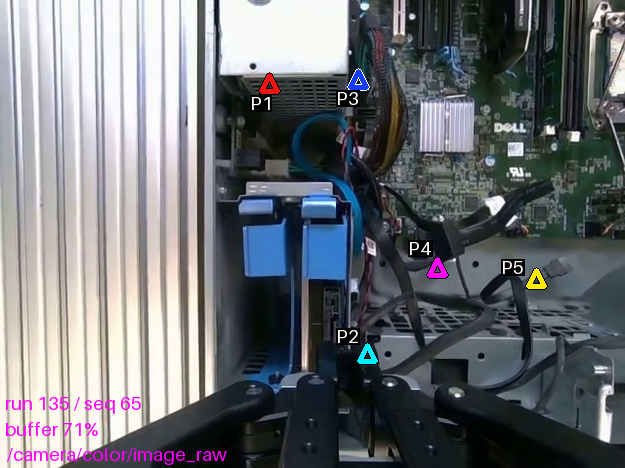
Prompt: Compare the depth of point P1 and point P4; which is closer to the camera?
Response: Point P1.

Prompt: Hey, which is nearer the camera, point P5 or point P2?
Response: Point P2.

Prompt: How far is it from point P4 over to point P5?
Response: Around 8 cm.

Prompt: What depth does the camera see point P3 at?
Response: Around 31 cm.

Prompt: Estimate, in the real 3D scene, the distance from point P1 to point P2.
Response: Around 14 cm.

